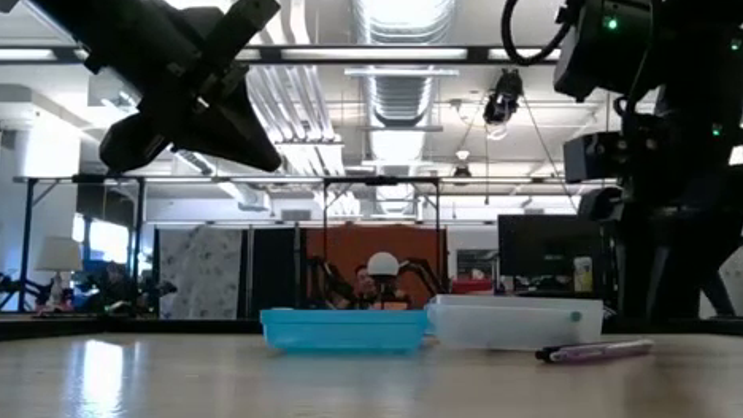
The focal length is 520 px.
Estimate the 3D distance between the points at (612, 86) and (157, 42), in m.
0.320
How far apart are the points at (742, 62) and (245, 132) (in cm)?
35.2
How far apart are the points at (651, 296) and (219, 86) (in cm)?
33.7
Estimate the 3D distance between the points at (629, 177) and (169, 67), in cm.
34.0
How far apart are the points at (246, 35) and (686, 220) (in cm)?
30.0
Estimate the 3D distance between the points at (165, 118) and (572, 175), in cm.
30.3
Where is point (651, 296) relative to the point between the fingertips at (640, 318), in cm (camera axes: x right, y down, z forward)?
-0.2, -1.8, -2.0
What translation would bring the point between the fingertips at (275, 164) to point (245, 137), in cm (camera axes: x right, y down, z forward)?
-1.6, -1.5, -3.4
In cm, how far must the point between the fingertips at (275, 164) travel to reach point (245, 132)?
4.1
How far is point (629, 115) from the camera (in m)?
0.329
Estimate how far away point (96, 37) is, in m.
0.346
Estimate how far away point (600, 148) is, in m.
0.342
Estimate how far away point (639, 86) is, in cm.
36.5
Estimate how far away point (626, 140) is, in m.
0.329
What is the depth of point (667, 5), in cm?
36.1
